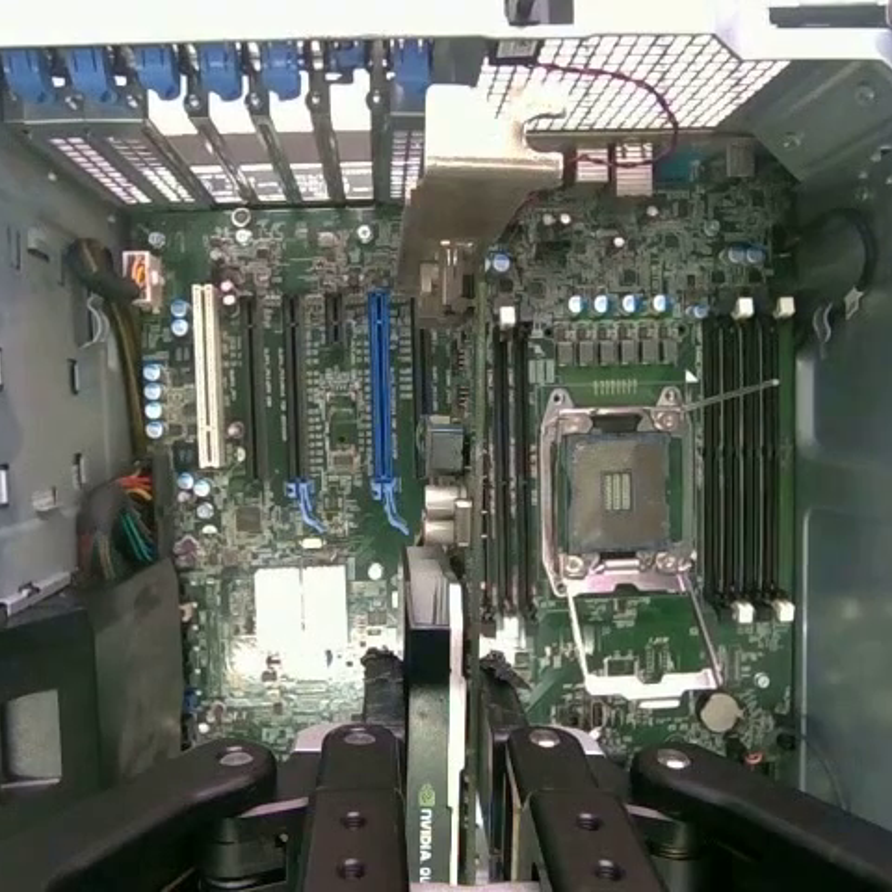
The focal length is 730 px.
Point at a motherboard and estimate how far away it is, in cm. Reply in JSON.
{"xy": [601, 409], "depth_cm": 35.9}
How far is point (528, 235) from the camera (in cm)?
35.3
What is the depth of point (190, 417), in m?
0.35
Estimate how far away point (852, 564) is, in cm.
32.3
